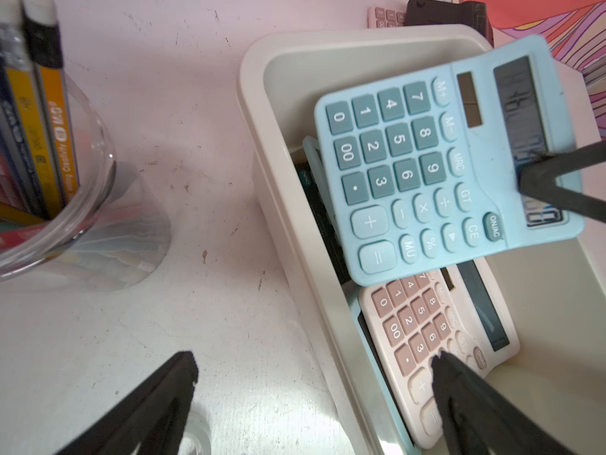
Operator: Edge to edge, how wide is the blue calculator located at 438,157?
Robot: Looks like 157 mm.
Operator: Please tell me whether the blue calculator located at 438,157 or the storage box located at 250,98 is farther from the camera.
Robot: Looks like the blue calculator.
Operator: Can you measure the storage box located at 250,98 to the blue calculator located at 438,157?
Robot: 121 mm
